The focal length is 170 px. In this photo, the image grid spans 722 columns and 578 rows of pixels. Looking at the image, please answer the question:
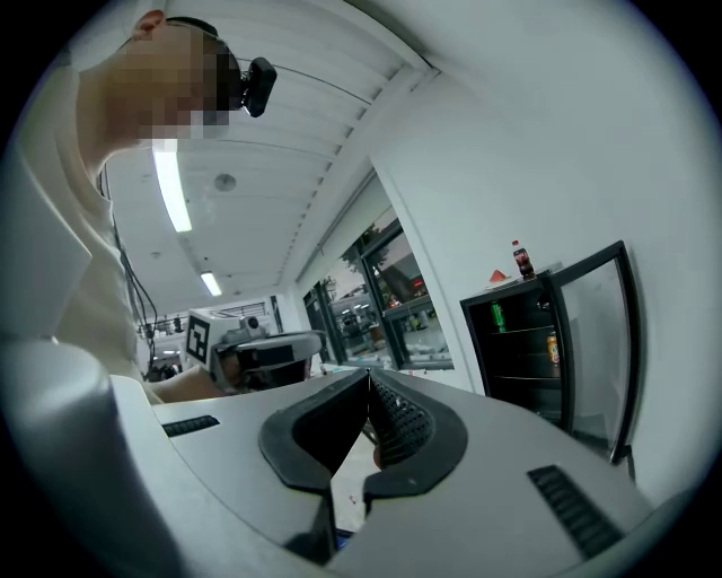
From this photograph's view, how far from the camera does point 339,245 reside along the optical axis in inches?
96.58

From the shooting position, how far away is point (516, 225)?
0.654 m

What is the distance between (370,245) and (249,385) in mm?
1935

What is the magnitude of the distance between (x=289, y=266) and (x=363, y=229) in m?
2.483

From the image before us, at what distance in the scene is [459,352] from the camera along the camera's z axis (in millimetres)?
1042

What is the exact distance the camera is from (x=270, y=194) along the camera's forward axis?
1.859 metres

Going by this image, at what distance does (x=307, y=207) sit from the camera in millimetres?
2369

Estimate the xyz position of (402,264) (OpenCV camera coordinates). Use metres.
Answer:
(0.348, -0.247, 1.755)

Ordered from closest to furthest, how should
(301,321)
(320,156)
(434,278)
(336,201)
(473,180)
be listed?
(473,180), (434,278), (320,156), (336,201), (301,321)

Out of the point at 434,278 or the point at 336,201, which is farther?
the point at 336,201

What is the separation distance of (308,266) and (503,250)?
3.388 meters

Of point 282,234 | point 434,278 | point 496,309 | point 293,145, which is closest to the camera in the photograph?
point 496,309

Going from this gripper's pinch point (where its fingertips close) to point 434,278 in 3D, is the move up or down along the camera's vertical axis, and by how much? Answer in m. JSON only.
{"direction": "up", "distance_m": 0.122}

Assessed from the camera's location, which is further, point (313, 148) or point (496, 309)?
point (313, 148)

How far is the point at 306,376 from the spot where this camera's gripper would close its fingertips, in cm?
14.0

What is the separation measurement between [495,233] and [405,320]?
1.321 m

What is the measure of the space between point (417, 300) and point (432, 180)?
1.069m

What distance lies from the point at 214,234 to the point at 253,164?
1.339 meters

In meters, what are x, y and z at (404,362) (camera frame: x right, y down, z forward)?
(0.427, 0.900, 1.939)

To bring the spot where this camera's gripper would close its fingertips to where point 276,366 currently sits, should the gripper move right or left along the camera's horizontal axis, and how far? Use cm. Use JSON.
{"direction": "left", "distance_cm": 9.4}

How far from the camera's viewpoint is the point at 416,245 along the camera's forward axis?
1.206 meters

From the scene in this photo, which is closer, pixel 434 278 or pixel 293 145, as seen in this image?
pixel 434 278

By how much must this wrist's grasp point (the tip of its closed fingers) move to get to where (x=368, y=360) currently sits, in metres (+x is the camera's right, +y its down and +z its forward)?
(-0.003, 1.057, 2.391)

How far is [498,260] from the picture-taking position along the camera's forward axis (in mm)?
761

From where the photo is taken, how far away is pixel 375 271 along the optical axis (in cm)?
206.7

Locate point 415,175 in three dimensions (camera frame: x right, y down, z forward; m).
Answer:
(0.339, -0.819, 1.085)

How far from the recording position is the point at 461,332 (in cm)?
101.8
